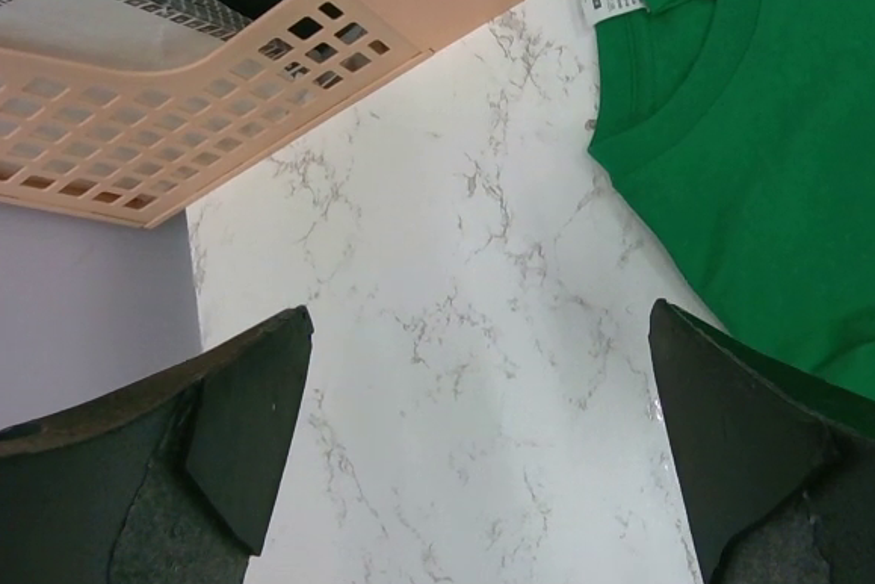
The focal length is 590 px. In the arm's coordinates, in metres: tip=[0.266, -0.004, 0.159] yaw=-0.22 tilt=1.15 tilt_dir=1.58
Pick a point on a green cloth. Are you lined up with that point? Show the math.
Green cloth: pixel (780, 121)
Going straight down, the gripper lands at: (621, 345)
Offset right in the image: about 0.078 m
Offset up in the image: about 0.094 m
Image right, in the arm's axes = (cos(yaw), sin(yaw)) = (cos(-0.22), sin(-0.22)) = (0.976, -0.218)
Image up, in the arm's axes = (-sin(yaw), cos(yaw)) = (0.218, 0.976)
Move = offset right * image right + offset up * image up = 0.078 * (0.976, -0.218) + 0.094 * (0.218, 0.976) = (0.097, 0.075) m
New position = tip + move = (0.266, -0.004) + (0.097, 0.075) = (0.363, 0.071) m
Length of the move = sqrt(0.097^2 + 0.075^2) = 0.123 m
Lined up (within 0.02 m)? 0.123 >= 0.02, so no
